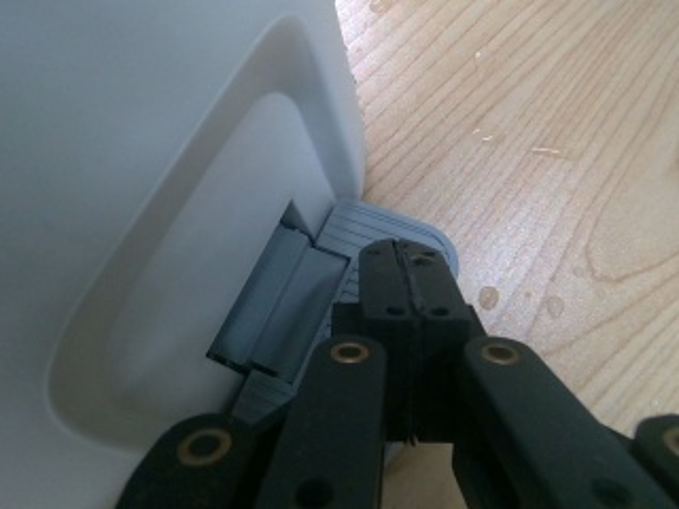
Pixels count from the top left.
How much deeper does point (395,174) sit in the image than point (446,323)? I need it in meters. About 0.069 m
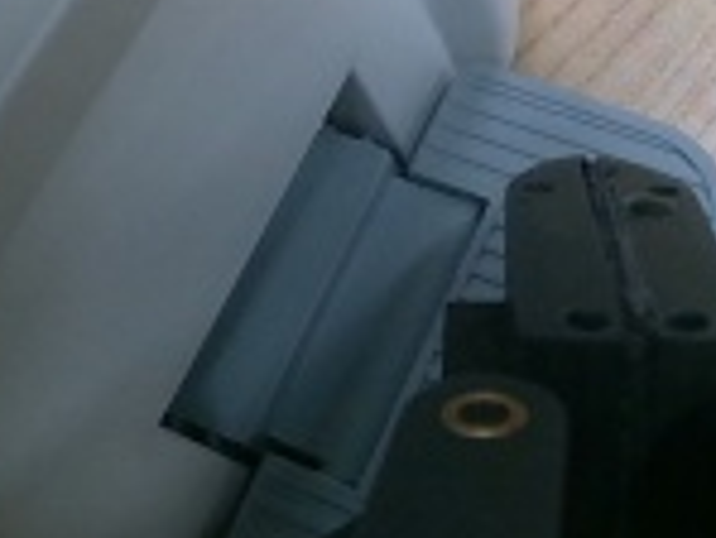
How much deeper does point (516,112) sit in the image than point (12,444)? I need it in meters. About 0.043 m
